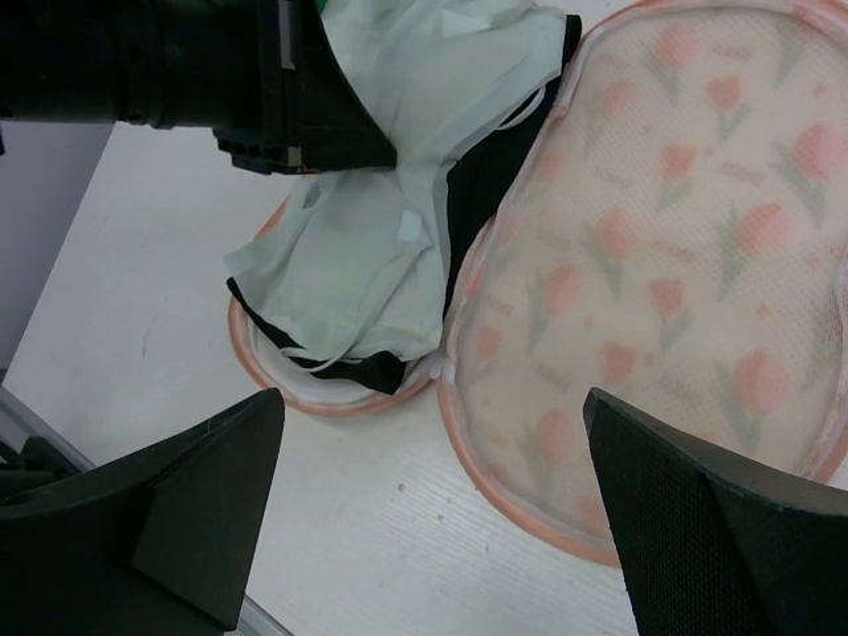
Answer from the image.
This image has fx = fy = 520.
> Sighting down the gripper, is the bra located at column 358, row 265 within 50mm of that line? (Y/N)
N
> How far forward of the tool tip is the bra located at column 358, row 265, along the tool axis?
about 162mm
